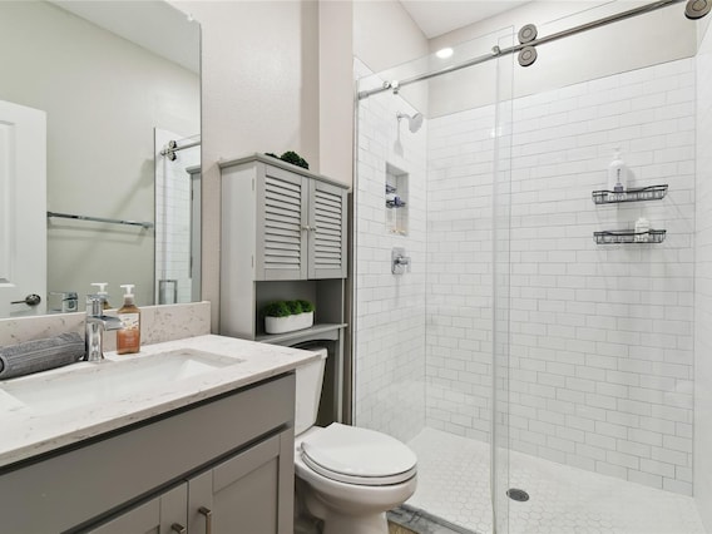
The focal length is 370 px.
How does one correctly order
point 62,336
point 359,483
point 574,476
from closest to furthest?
point 62,336 < point 359,483 < point 574,476

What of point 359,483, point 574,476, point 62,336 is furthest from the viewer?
point 574,476

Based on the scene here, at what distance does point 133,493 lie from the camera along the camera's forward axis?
78 cm

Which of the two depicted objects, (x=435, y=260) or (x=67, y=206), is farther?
(x=435, y=260)

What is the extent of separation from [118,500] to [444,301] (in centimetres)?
193

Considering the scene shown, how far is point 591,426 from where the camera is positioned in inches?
81.4

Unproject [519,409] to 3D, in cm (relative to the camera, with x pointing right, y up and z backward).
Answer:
(101, -87, -224)

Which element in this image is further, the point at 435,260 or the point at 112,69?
the point at 435,260

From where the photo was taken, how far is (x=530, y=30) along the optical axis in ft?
5.87

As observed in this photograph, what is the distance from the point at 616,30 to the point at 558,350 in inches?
72.0

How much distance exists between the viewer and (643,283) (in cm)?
196

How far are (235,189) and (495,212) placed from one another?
4.58 ft

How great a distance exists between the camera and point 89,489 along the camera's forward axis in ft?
2.35

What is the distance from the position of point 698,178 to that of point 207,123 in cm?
233

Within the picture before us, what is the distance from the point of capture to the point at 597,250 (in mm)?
2082

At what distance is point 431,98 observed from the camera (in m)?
2.25

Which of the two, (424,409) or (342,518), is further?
(424,409)

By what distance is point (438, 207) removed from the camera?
2.39 m

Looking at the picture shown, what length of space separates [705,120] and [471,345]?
5.25 ft

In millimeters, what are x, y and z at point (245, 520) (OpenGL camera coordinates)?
(-299, -689, -1026)

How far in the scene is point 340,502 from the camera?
1336 mm

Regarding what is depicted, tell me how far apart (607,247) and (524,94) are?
1056 millimetres

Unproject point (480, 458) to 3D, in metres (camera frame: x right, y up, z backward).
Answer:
(0.73, -1.11, -2.14)
